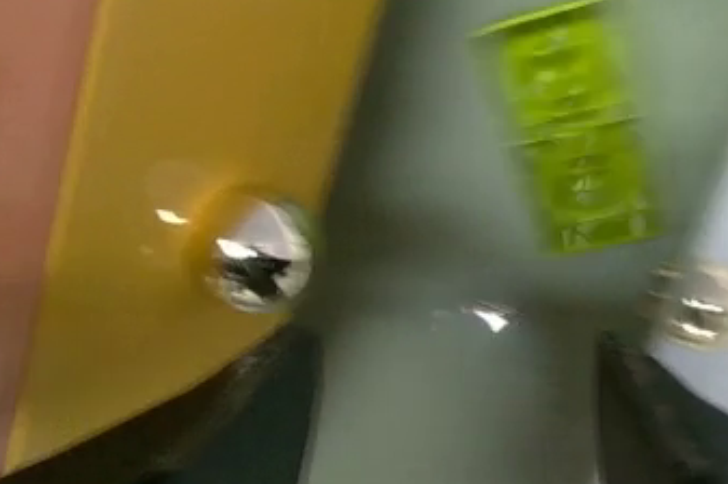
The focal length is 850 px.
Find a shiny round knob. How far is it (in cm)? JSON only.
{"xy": [262, 245], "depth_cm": 14.7}
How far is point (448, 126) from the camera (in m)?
0.274
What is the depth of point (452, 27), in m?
0.266
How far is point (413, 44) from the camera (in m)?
0.271
